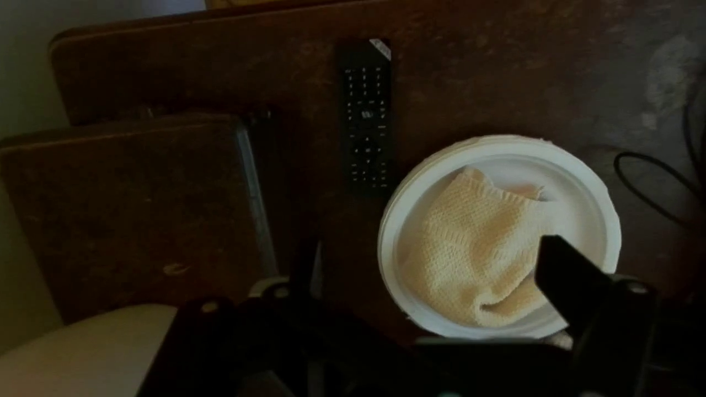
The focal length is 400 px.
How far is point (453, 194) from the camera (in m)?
0.43
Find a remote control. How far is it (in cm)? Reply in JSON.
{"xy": [364, 55], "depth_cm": 39.8}
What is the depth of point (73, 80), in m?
0.46
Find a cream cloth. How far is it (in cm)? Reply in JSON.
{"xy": [469, 265], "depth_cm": 43.8}
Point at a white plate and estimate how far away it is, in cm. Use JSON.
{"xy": [520, 161], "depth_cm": 42.3}
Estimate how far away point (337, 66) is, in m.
0.40
